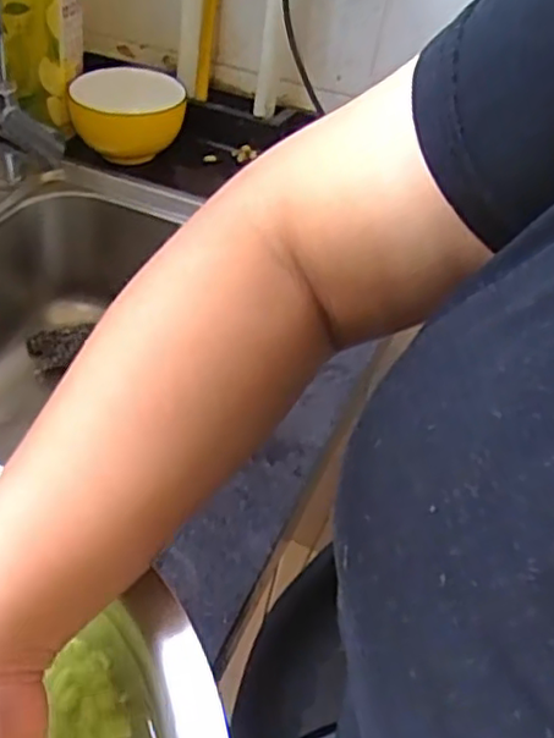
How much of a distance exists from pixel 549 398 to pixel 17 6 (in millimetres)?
796

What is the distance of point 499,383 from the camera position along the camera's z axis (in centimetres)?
20.0

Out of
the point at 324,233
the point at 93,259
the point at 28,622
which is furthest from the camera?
the point at 93,259

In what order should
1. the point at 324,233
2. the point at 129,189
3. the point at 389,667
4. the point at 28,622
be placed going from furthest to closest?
the point at 129,189 → the point at 324,233 → the point at 28,622 → the point at 389,667

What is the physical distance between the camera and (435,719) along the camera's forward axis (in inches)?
7.17

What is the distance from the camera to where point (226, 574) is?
48.6 centimetres

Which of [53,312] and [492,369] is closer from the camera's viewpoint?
[492,369]

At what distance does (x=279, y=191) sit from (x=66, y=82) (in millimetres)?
635

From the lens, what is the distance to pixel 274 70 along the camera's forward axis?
88.9 cm

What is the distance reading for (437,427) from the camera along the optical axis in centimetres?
20.9

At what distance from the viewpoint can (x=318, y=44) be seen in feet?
2.81

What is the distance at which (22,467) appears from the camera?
0.28 m

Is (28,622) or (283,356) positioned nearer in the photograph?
(28,622)

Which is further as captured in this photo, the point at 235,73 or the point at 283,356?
the point at 235,73

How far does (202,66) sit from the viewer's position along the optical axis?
2.990 ft

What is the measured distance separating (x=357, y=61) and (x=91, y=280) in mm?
417

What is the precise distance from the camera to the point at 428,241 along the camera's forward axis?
0.900ft

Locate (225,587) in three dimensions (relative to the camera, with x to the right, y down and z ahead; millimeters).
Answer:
(-34, 139, 479)

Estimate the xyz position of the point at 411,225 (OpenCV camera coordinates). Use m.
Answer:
(0.047, -0.051, 0.273)

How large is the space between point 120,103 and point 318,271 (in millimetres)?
622

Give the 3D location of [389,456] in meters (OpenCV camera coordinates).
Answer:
(0.031, 0.025, 0.220)

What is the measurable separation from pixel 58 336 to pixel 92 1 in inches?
15.78

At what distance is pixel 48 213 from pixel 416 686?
0.75m
